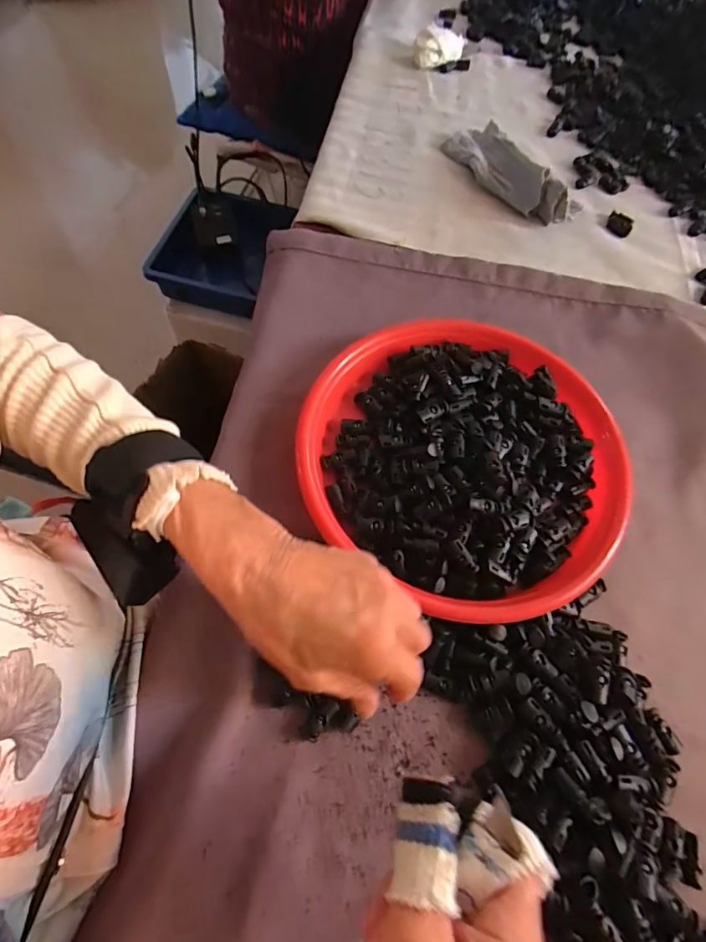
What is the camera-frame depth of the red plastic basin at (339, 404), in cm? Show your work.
Edge pixels: (294, 467), (630, 467)
Real span across the view ≈ 26.9 cm
Apparent span = 630 - 294 = 336 px
Focal length ≈ 470 px
Depth = focal length * real span / apparent span = 470 * 26.9 / 336 = 37.6 cm
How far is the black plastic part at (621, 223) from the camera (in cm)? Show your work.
Edge pixels: (606, 219), (631, 231)
Real span across the view ≈ 3.1 cm
Apparent span = sqrt((631 - 606)^2 + (231 - 219)^2) = 28 px
Depth = focal length * real span / apparent span = 470 * 3.1 / 28 = 52.0 cm
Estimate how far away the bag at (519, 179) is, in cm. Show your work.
Edge pixels: (458, 132), (563, 221)
Real span across the view ≈ 15.8 cm
Apparent span = sqrt((563 - 458)^2 + (221 - 132)^2) = 138 px
Depth = focal length * real span / apparent span = 470 * 15.8 / 138 = 53.8 cm
